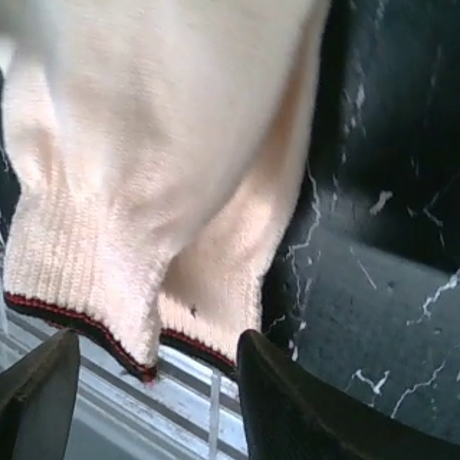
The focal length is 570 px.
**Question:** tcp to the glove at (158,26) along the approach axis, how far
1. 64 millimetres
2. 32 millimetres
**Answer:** 1. 64 millimetres

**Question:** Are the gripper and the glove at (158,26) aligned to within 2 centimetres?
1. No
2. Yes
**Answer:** 1. No

